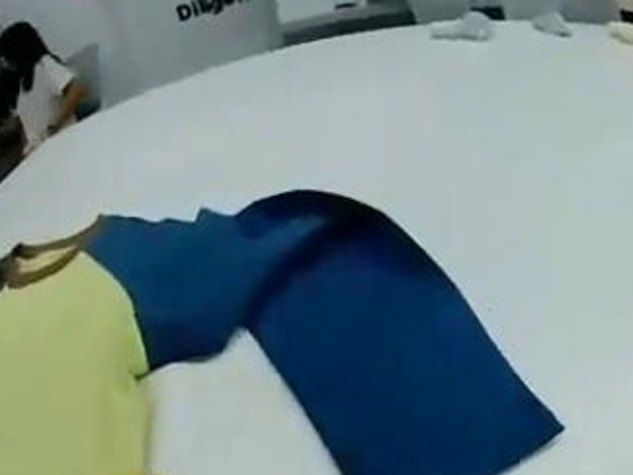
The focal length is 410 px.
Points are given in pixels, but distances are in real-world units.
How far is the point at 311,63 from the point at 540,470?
0.74 meters

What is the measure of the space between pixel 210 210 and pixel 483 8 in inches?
90.02

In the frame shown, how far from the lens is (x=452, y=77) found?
52.4 cm

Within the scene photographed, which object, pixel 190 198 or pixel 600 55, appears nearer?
pixel 190 198

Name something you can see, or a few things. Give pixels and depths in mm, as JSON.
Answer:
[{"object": "blue sleeve", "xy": [360, 348], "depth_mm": 196}]

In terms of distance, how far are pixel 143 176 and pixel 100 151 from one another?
251mm

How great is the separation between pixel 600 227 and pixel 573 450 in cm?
16.3

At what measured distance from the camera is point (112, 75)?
2.33 metres

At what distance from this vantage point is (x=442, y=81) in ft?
1.69

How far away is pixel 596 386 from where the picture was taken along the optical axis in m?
0.15

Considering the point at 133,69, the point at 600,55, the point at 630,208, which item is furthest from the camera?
the point at 133,69

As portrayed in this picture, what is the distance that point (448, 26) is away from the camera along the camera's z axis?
745 mm

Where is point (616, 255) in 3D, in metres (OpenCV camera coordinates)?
(0.186, 0.004, 0.208)

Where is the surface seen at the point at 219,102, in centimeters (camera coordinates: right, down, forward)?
(-15.8, -22.6, 64.6)

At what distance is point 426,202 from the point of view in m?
0.29

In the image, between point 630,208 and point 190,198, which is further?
point 190,198

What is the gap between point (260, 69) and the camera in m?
0.80

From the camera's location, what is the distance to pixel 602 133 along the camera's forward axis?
0.34m
